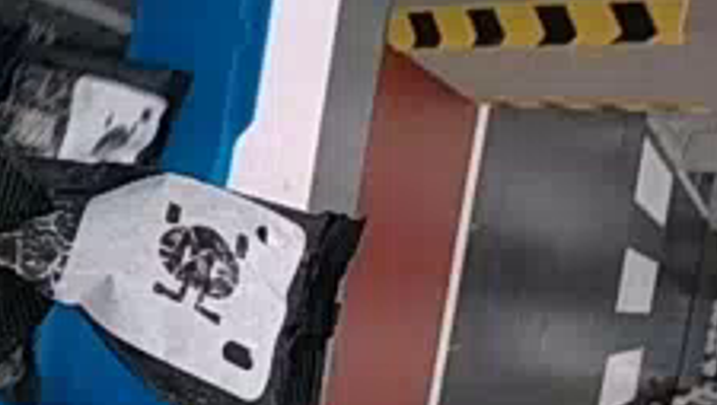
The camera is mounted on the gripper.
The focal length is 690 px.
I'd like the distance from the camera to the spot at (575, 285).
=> Depth: 196.2 in.
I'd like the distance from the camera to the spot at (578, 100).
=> Depth: 102.2 in.
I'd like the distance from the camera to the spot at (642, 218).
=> Depth: 267.1 in.
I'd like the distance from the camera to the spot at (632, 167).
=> Depth: 240.7 in.
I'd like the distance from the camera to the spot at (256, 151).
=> Depth: 20.8 in.
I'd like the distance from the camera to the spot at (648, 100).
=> Depth: 97.1 in.
